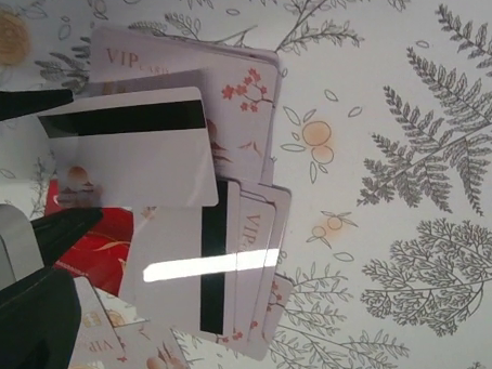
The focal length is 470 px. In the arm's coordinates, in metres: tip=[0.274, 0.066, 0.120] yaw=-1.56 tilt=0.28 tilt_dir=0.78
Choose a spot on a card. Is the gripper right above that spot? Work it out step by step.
Card: pixel (129, 141)
Where the gripper would land: (348, 141)
Error right in the picture ≈ -0.103 m
Error up in the picture ≈ -0.003 m
Picture right, in the arm's axes = (cos(yaw), sin(yaw)) = (cos(-1.56), sin(-1.56)) = (0.011, -1.000)
Picture up, in the arm's axes = (-sin(yaw), cos(yaw)) = (1.000, 0.011)
Move = error right · picture right + error up · picture up = -0.103 · (0.011, -1.000) + (-0.003) · (1.000, 0.011) = (-0.004, 0.103) m
Target = tip + move = (0.274, 0.066) + (-0.004, 0.103) = (0.270, 0.169) m
Length of the move = √((-0.004)² + 0.103²) = 0.103 m
Lined up (within 0.02 m)? 0.103 ≥ 0.02, so no
